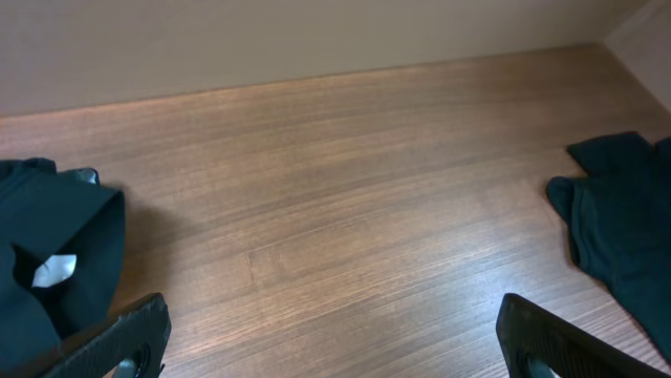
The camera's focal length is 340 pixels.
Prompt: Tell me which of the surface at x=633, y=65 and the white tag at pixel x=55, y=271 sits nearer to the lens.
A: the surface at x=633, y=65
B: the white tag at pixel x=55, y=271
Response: B

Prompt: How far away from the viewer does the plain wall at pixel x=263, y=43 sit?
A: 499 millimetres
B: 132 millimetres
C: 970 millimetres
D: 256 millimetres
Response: A

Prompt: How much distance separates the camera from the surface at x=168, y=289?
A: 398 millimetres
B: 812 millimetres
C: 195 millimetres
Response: A

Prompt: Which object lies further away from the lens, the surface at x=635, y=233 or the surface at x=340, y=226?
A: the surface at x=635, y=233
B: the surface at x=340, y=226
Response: A

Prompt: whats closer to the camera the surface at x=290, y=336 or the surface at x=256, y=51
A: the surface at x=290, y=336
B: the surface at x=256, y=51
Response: A

